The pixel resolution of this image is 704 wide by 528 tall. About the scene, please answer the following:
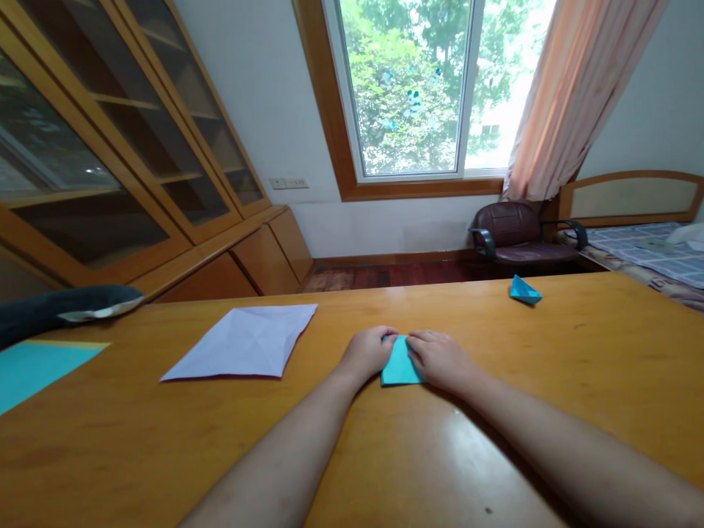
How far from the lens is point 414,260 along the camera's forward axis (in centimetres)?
189.8

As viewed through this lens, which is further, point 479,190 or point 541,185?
point 479,190

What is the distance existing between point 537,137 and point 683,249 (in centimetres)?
119.1

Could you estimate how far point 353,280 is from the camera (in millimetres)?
1876

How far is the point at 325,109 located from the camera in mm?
1341

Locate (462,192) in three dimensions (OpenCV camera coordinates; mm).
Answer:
(808, -706, 1557)

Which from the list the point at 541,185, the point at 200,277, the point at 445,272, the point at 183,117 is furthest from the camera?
the point at 445,272

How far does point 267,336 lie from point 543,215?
1.980 m

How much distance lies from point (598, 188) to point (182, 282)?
2387 millimetres

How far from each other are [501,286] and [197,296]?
0.989m

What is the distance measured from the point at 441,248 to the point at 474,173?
77.4 cm

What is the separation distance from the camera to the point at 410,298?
55.1cm

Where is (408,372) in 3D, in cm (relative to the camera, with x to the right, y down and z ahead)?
(9.3, 23.9, 36.7)

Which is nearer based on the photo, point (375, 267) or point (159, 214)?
point (159, 214)

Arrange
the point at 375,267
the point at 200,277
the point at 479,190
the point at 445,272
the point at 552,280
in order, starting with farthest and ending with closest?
the point at 375,267 → the point at 445,272 → the point at 479,190 → the point at 200,277 → the point at 552,280

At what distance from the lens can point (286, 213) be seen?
1.703 metres

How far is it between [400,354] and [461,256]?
1.694 meters

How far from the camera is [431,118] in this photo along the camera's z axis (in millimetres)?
4764

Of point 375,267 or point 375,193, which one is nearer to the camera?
point 375,193

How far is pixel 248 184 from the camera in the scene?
1691 mm

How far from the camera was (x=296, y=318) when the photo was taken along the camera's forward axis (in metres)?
0.552

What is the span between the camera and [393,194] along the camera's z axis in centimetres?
168.8

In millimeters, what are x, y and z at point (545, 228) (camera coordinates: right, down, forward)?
(1380, -342, 1391)
